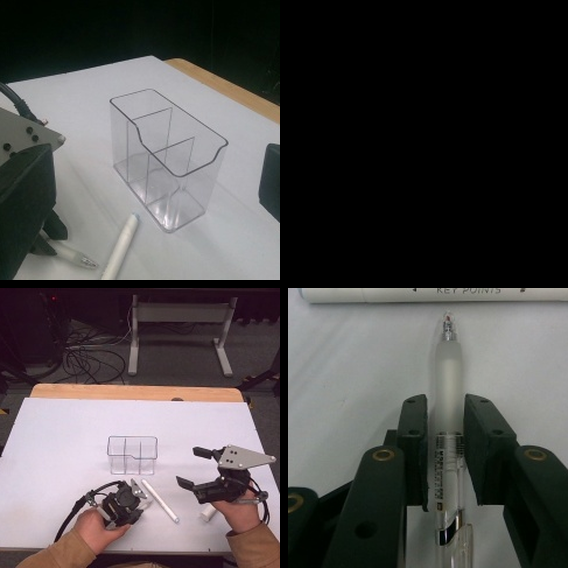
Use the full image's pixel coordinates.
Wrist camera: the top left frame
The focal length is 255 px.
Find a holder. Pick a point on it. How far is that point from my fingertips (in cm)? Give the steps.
Where the fingertips would meet: at (150, 154), depth ≈ 11.2 cm
Holder: at (169, 158), depth ≈ 26.6 cm
Ahead = object depth − fingertip depth = 26.6 − 11.2 = 15.4 cm
Right of the fingertips ≈ 3.2 cm
Down from the fingertips ≈ 1.3 cm
Distance = √(ahead² + right² + down²) = √(15.4² + 3.2² + 1.3²) = 15.8 cm
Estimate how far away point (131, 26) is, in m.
1.093
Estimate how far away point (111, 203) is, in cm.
30.0
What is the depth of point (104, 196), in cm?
30.8
